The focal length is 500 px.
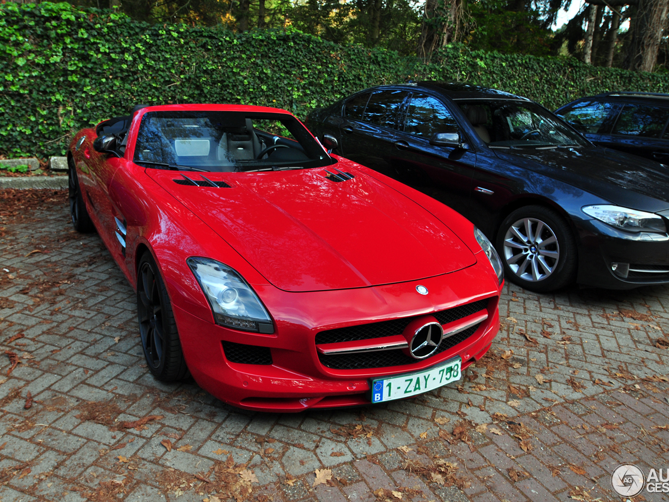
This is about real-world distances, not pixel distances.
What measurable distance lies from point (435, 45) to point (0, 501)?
37.5 feet

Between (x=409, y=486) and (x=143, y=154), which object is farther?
(x=143, y=154)

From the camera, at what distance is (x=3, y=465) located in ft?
7.47

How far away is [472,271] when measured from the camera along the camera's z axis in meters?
2.95

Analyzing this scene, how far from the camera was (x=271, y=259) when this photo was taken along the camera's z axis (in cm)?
260

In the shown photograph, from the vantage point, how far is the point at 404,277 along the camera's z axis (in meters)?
2.67

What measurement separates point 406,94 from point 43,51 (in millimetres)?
5393

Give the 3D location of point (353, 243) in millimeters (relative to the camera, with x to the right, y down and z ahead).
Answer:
(111, -46, 2883)

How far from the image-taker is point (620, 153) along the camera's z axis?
17.9 feet

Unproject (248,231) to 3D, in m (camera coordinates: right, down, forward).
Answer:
(-0.48, -0.11, 2.81)

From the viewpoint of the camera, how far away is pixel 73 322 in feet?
11.9

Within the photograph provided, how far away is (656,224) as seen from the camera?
417 centimetres

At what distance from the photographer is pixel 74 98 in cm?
759

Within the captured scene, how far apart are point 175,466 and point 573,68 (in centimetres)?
1392

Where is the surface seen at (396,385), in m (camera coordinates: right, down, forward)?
(0.31, 0.68, 2.55)

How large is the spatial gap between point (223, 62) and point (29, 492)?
7688 millimetres

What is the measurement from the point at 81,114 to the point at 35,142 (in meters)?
0.80

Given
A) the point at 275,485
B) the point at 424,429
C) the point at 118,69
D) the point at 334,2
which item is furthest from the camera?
the point at 334,2

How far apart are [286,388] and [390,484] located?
650mm

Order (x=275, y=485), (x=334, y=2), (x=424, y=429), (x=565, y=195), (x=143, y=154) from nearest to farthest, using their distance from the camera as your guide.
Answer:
(x=275, y=485)
(x=424, y=429)
(x=143, y=154)
(x=565, y=195)
(x=334, y=2)

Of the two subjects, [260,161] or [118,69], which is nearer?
[260,161]

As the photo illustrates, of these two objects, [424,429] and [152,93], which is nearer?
[424,429]

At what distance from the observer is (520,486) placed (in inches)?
93.7
